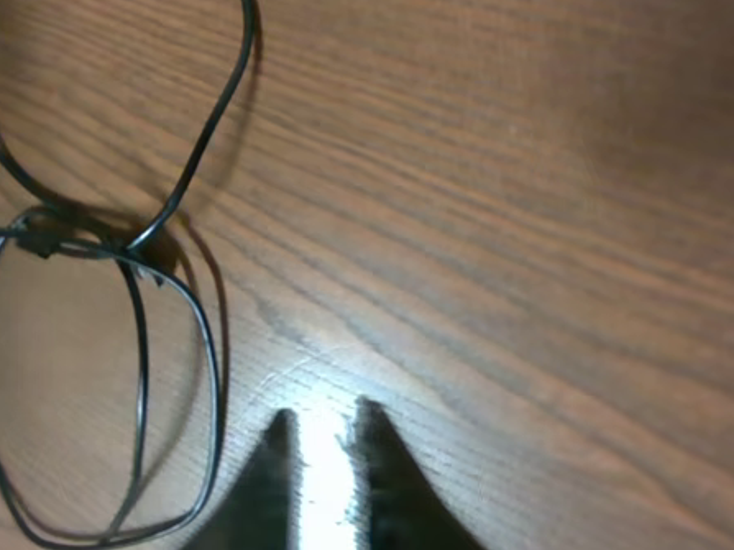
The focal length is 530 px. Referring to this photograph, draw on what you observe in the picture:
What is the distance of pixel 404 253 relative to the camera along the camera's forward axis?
0.228 meters

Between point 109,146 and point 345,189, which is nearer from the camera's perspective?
point 345,189

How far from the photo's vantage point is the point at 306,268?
24.0cm

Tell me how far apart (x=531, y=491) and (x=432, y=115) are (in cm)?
15.8

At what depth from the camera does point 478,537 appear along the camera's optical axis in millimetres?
228

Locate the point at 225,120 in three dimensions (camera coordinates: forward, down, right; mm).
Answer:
(245, -73, -67)

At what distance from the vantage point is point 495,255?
21.9cm

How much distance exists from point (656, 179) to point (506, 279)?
0.063 meters

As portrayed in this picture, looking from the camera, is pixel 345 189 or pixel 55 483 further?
pixel 55 483

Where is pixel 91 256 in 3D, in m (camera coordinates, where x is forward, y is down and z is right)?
(0.269, -0.010, -0.146)

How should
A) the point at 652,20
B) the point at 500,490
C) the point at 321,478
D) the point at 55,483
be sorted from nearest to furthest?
the point at 652,20, the point at 500,490, the point at 321,478, the point at 55,483

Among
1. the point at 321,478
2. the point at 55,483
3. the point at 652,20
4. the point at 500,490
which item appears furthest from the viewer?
the point at 55,483

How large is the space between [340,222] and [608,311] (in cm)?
11.1

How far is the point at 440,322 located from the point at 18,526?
283mm

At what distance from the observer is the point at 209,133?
0.226 metres

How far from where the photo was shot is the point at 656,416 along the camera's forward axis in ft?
0.685

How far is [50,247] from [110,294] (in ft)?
0.138

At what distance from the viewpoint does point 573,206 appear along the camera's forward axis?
0.690ft

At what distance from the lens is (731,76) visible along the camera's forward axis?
0.638 feet

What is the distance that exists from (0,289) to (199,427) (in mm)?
149

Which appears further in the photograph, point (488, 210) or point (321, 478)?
point (321, 478)

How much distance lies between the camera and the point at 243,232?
9.73 inches

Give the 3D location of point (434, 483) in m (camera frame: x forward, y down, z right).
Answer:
(0.232, 0.089, 0.028)
